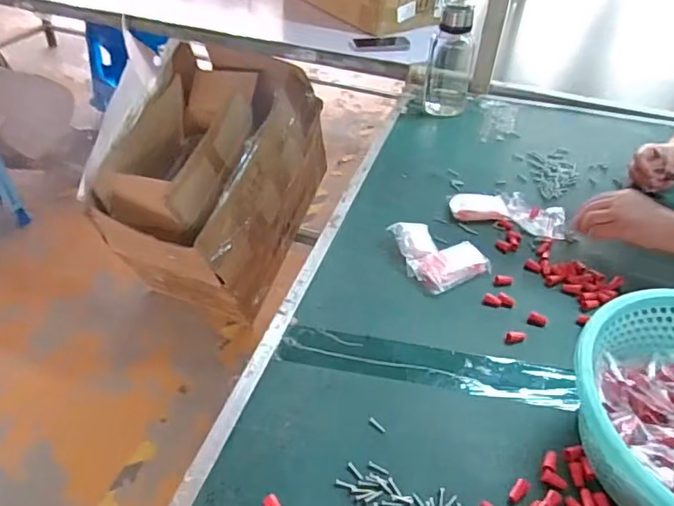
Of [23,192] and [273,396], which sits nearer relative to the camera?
[273,396]

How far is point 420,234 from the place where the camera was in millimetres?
808

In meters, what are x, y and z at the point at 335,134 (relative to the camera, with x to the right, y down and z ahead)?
(-0.007, -0.577, 2.664)

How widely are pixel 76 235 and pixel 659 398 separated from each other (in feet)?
6.668

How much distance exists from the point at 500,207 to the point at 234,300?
2.951 feet

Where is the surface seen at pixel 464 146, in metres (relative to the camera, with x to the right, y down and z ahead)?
(0.248, -0.209, 1.075)

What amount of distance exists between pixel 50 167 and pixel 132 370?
95.8cm

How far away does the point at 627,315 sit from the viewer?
0.583 metres

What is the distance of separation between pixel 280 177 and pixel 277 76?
10.63 inches

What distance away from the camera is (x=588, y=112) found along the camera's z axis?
1165 millimetres

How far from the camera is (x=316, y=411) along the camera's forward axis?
58.3 cm

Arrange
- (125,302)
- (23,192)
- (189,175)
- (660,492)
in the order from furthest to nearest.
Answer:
1. (23,192)
2. (125,302)
3. (189,175)
4. (660,492)

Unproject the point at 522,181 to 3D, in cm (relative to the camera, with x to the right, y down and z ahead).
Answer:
(32.3, -12.5, 96.2)

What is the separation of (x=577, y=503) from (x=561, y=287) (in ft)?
1.033

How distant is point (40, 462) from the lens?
1286mm

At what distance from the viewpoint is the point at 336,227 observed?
84.7cm

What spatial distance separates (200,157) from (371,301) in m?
0.823

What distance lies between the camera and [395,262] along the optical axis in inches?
30.92

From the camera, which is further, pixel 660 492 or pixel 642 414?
pixel 642 414

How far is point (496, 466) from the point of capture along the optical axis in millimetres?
546

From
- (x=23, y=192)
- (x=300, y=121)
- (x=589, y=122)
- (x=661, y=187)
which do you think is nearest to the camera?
(x=661, y=187)

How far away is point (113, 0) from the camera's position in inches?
75.21
